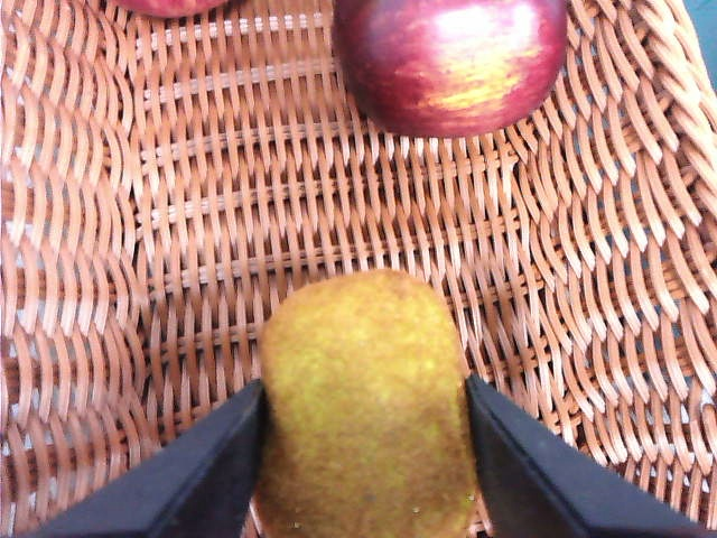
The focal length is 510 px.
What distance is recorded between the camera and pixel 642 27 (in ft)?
0.462

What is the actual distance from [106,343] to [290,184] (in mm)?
74

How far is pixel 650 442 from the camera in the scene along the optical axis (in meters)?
0.144

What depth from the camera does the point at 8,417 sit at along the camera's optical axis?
11.2 centimetres

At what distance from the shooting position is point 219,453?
0.091 metres

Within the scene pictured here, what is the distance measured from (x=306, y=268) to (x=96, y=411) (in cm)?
7.2

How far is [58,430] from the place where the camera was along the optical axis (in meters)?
0.122

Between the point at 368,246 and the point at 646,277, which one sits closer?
the point at 646,277

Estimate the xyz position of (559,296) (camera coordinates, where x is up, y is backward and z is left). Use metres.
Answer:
(-0.009, -0.167, -0.063)

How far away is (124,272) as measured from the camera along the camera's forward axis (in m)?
0.156

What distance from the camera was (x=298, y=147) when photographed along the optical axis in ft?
0.576

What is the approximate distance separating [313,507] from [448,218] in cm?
10.3

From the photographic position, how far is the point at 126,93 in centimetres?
17.2

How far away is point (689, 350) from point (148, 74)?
18.8 centimetres

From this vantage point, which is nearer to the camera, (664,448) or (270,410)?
(270,410)

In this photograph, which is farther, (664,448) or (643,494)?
(664,448)

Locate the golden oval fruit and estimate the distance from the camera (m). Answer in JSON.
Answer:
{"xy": [361, 404], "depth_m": 0.107}

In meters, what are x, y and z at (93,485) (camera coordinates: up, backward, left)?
(-0.055, -0.129, 0.069)
